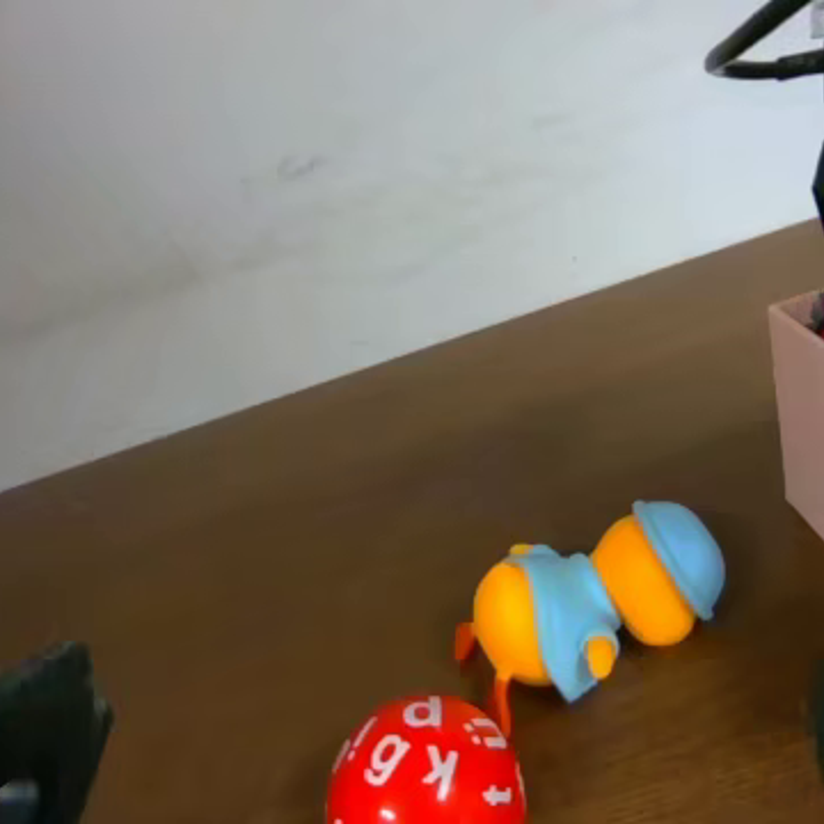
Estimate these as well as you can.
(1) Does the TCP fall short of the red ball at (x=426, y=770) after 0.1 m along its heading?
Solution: no
